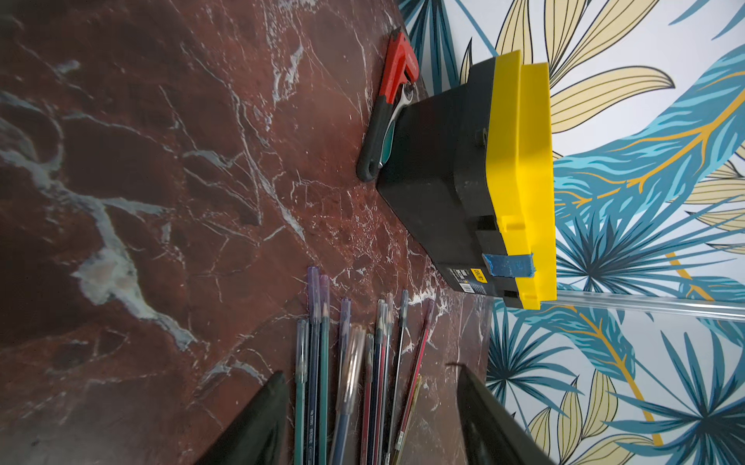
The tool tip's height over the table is 12.3 cm.
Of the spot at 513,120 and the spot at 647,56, the spot at 513,120 is lower.
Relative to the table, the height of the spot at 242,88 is 0.0 cm.
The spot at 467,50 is 7.0 cm above the table.
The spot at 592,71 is 23.7 cm above the table.
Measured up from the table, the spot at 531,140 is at 16.6 cm.
